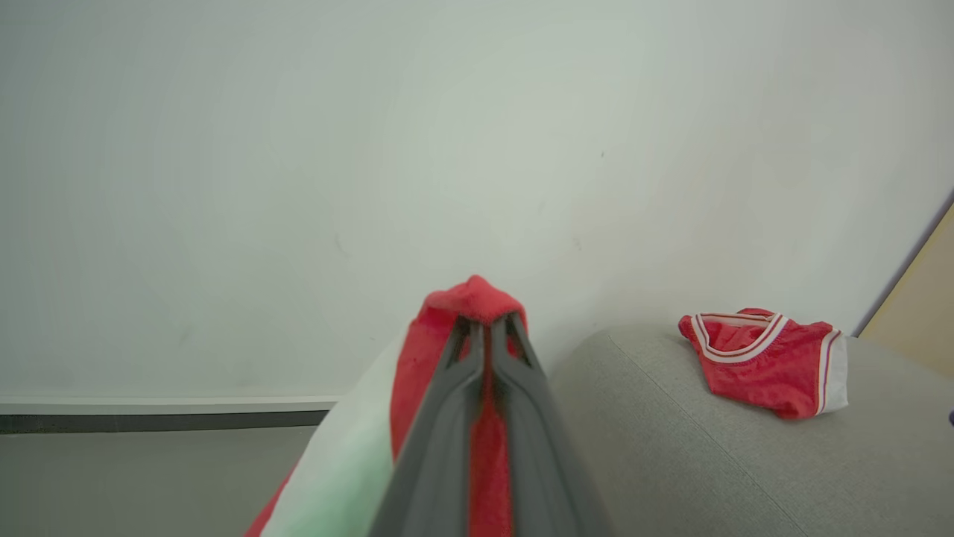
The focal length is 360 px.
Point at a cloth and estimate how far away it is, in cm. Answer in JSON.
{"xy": [773, 360], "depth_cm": 48.1}
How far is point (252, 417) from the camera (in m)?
0.644
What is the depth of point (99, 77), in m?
0.379
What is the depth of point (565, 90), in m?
0.558
